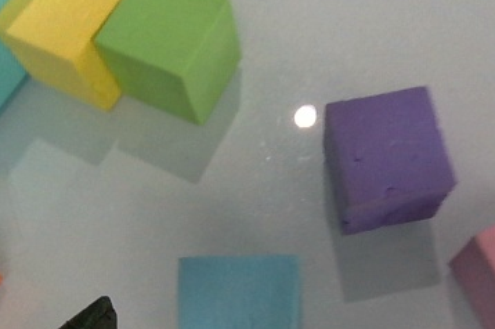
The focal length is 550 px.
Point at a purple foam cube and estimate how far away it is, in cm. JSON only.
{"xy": [391, 177], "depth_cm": 27.9}
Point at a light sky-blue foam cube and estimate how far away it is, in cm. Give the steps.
Pixel: (238, 302)
Opposite edges: (179, 321), (299, 321)
Span in pixels = 299 - 179 = 120 px
Physical span ≈ 5.6 cm
Distance from the camera = focal length × physical span / span in pixels = 550 × 5.6 / 120 = 25.7 cm
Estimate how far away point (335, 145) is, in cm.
29.1
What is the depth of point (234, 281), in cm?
26.4
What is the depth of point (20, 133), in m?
0.362
